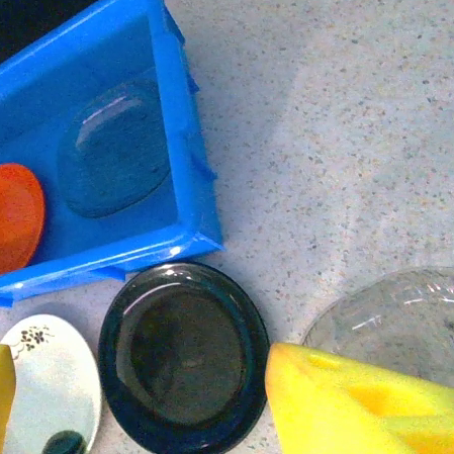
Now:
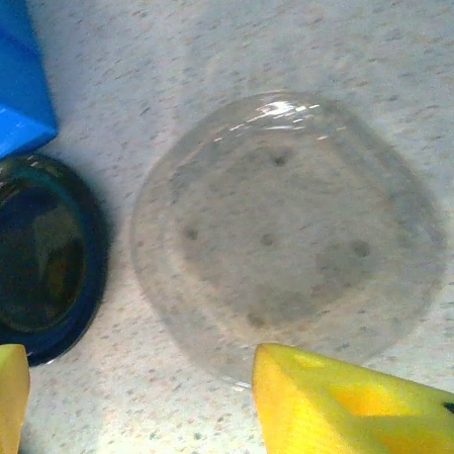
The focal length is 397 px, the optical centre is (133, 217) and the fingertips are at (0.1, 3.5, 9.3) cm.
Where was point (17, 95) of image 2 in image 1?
[208, 221]
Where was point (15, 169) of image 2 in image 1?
[185, 275]
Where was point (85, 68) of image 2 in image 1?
[255, 194]
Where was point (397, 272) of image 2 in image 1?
out of view
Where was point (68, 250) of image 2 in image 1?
[228, 360]
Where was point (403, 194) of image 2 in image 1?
out of view
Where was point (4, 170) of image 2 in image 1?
[176, 274]
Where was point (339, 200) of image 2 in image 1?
out of view
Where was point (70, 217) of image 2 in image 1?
[234, 330]
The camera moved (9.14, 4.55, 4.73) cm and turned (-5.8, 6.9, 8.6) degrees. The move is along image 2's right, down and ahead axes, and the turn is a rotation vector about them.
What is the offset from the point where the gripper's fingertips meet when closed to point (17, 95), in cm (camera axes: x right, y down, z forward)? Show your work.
In image 1: (208, 221)
Lens distortion: small
With the camera's turn undone = (208, 221) rotated by (5.8, -6.9, -8.6) degrees = (157, 173)
Disparity in x = 157 − 17 = 140 px
Pixels from centre = 157 − 133 = 24 px
Depth = (focal length × move right − pixels from centre × move ahead) ÷ disparity = (397 × 9.14 − 24 × 4.73) ÷ 140 = (3628.58 − 113.52) ÷ 140 = 3515.06 ÷ 140 = 25.1 cm
Right of the camera = (x − centre x) × depth ÷ focal length = (17 − 133) × 25.1 ÷ 397 = -7.3 cm
Down from the camera = (y − centre y) × depth ÷ focal length = (95 − 217) × 25.1 ÷ 397 = -7.7 cm
From the fingertips = (right, down, depth) − fingertips = (-7.3, -7.7, 25.1) − (0.1, 3.5, 9.3) = (-7.4, -11.2, 15.8) cm
Would the fingertips close on that exact spot? no
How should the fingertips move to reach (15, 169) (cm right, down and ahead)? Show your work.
In image 1: (185, 275)
Lens distortion: small
With the camera's turn undone = (185, 275) rotated by (5.8, -6.9, -8.6) degrees = (142, 229)
Disparity in x = 142 − 15 = 127 px
Pixels from centre = 142 − 133 = 9 px
Depth = (focal length × move right − pixels from centre × move ahead) ÷ disparity = (397 × 9.14 − 9 × 4.73) ÷ 127 = (3628.58 − 42.57) ÷ 127 = 3586.01 ÷ 127 = 28.2 cm
Right of the camera = (x − centre x) × depth ÷ focal length = (15 − 133) × 28.2 ÷ 397 = -8.4 cm
Down from the camera = (y − centre y) × depth ÷ focal length = (169 − 217) × 28.2 ÷ 397 = -3.4 cm
From the fingertips = (right, down, depth) − fingertips = (-8.4, -3.4, 28.2) − (0.1, 3.5, 9.3) = (-8.5, -6.9, 18.9) cm
Would the fingertips close on that exact spot? no
